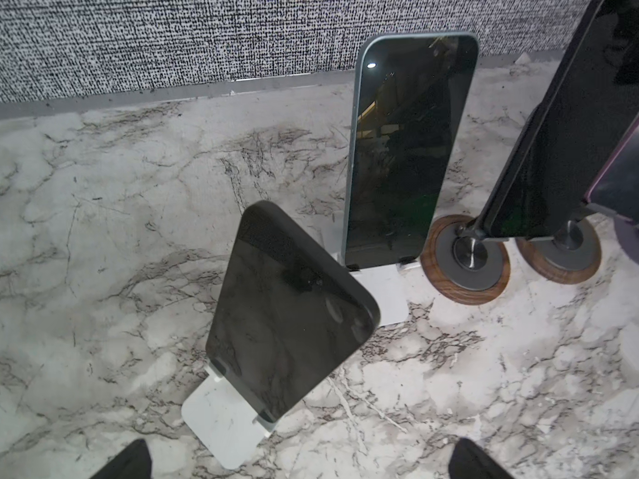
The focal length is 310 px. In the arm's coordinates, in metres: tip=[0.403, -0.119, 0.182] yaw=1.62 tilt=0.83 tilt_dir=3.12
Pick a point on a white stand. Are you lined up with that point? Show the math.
White stand: at (222, 429)
Where the gripper would land, going straight down: (278, 425)
Gap right in the image ≈ -0.045 m
Gap up in the image ≈ -0.002 m
Image right, in the arm's axes = (cos(yaw), sin(yaw)) = (cos(1.62), sin(1.62)) = (-0.049, 0.999)
Image up, in the arm's axes = (-sin(yaw), cos(yaw)) = (-0.999, -0.049)
Move = gap right * image right + gap up * image up = -0.045 * (-0.049, 0.999) + (-0.002) * (-0.999, -0.049) = (0.004, -0.045) m
Goal = tip + move = (0.403, -0.119) + (0.004, -0.045) = (0.407, -0.164) m
Distance to move = sqrt(0.004^2 + (-0.045)^2) = 0.045 m
Lined up (within 0.02 m)? 0.045 >= 0.02, so no
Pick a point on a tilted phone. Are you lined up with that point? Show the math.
Tilted phone: at (289, 310)
Where the gripper would land, going straight down: (278, 425)
Gap right in the image ≈ 0.000 m
Gap up in the image ≈ 0.054 m
Image right, in the arm's axes = (cos(yaw), sin(yaw)) = (cos(1.62), sin(1.62)) = (-0.049, 0.999)
Image up, in the arm's axes = (-sin(yaw), cos(yaw)) = (-0.999, -0.049)
Move = gap right * image right + gap up * image up = 0.000 * (-0.049, 0.999) + 0.054 * (-0.999, -0.049) = (-0.054, -0.003) m
Goal = tip + move = (0.403, -0.119) + (-0.054, -0.003) = (0.349, -0.122) m
Distance to move = sqrt((-0.054)^2 + (-0.003)^2) = 0.054 m
Lined up (within 0.02 m)? 0.054 >= 0.02, so no
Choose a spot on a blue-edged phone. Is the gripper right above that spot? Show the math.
Blue-edged phone: at (403, 152)
Where the gripper would land, going straight down: (278, 425)
Gap right in the image ≈ 0.075 m
Gap up in the image ≈ 0.160 m
Image right, in the arm's axes = (cos(yaw), sin(yaw)) = (cos(1.62), sin(1.62)) = (-0.049, 0.999)
Image up, in the arm's axes = (-sin(yaw), cos(yaw)) = (-0.999, -0.049)
Move = gap right * image right + gap up * image up = 0.075 * (-0.049, 0.999) + 0.160 * (-0.999, -0.049) = (-0.164, 0.067) m
Goal = tip + move = (0.403, -0.119) + (-0.164, 0.067) = (0.239, -0.052) m
Distance to move = sqrt((-0.164)^2 + 0.067^2) = 0.177 m
Lined up (within 0.02 m)? 0.177 >= 0.02, so no
